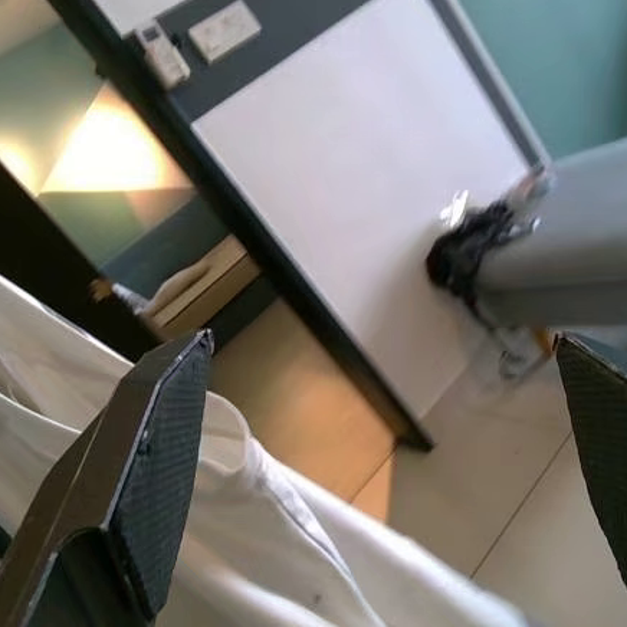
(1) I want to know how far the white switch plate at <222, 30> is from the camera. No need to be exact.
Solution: About 1.2 m from the camera.
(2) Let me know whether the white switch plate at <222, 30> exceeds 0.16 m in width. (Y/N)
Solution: N.
